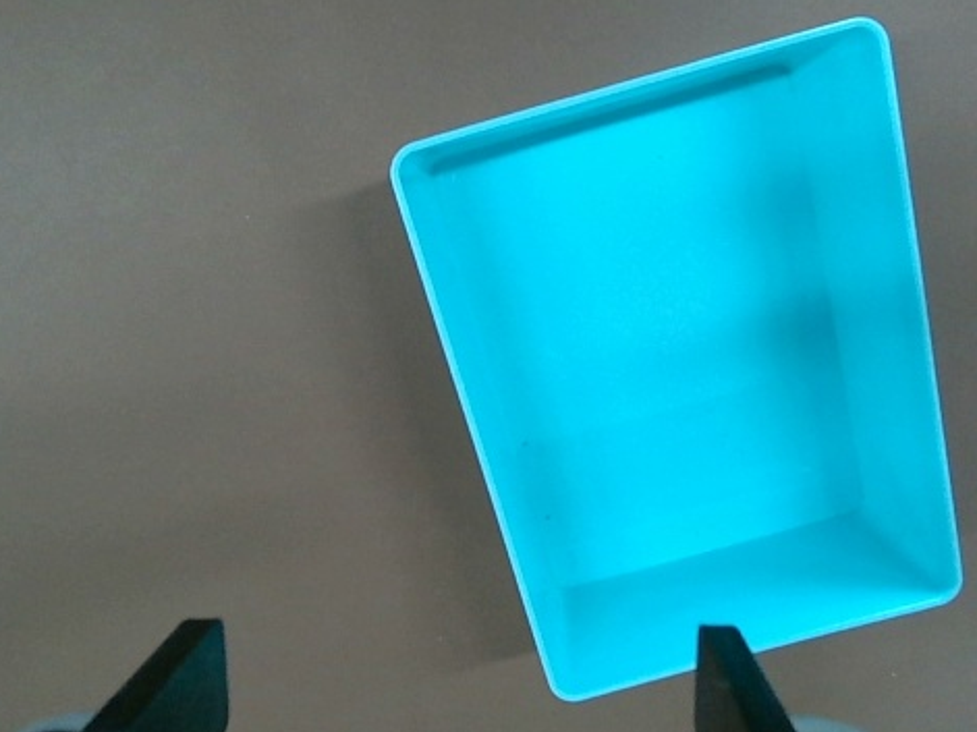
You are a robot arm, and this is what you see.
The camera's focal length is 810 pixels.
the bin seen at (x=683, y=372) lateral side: right
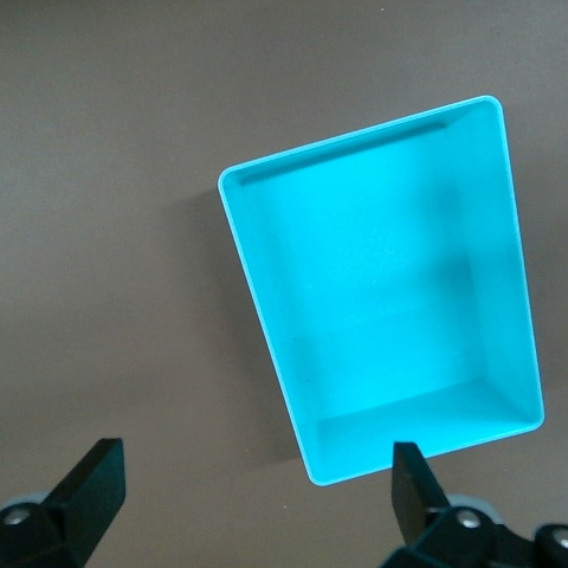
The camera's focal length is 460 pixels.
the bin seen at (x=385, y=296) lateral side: right
